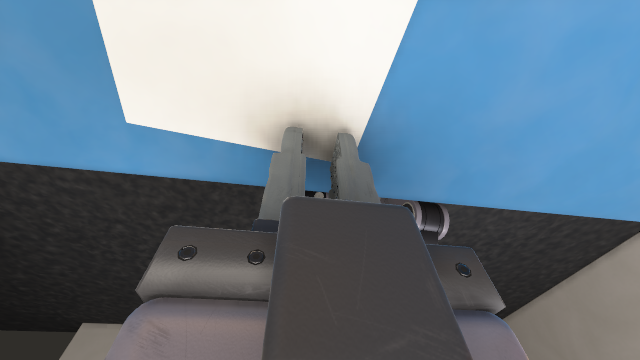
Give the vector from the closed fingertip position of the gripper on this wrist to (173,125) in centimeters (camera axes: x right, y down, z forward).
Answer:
(-8.6, -1.3, -0.9)

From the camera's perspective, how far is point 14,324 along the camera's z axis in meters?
2.083

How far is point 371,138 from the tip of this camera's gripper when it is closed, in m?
0.036

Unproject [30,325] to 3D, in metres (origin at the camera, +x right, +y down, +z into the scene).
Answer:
(-2.466, 1.240, 2.105)

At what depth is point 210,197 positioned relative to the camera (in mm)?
1181

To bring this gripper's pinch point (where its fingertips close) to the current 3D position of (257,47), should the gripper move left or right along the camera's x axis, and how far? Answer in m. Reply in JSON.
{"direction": "left", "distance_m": 0.029}

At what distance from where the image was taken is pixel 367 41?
0.397 feet

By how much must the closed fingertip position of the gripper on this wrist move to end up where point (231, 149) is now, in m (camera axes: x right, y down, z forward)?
(-0.056, 0.000, 0.005)

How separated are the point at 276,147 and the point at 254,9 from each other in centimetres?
7.4

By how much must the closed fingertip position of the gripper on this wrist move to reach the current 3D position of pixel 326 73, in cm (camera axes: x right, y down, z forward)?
(0.5, -3.7, -2.7)

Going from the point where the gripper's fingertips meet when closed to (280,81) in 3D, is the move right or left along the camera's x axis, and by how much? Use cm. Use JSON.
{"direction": "left", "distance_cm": 1.9}

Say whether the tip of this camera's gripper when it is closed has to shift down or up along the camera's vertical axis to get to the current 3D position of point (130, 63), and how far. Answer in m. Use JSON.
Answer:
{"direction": "up", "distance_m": 0.039}

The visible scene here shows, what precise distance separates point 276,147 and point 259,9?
74 mm

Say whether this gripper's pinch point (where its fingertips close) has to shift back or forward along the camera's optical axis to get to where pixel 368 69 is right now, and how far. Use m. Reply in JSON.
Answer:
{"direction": "back", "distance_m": 0.027}

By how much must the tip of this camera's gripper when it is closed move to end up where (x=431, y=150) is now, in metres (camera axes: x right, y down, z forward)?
(0.077, 0.000, 0.009)

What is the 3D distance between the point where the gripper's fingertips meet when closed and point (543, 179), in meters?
0.173

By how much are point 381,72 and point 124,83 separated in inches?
5.38

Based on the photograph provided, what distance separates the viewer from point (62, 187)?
1.119 metres

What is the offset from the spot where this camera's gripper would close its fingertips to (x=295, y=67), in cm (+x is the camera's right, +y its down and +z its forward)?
(-1.1, -3.9, -2.9)

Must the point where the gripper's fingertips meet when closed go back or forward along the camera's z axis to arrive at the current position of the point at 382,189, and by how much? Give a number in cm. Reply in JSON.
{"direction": "forward", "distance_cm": 3.1}
